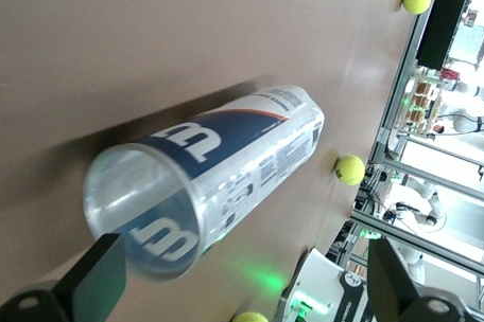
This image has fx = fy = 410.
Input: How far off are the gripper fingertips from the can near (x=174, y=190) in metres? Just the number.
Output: 0.070
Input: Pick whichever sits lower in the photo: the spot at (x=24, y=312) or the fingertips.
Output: the spot at (x=24, y=312)
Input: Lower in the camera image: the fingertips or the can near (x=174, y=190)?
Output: the fingertips
